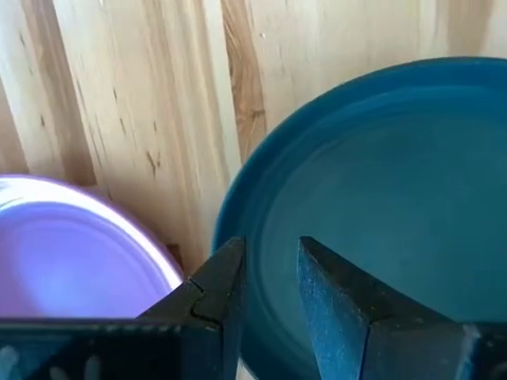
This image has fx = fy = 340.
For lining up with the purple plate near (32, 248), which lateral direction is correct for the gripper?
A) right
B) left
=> B) left
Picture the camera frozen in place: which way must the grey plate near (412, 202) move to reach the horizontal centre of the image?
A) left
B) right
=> A) left
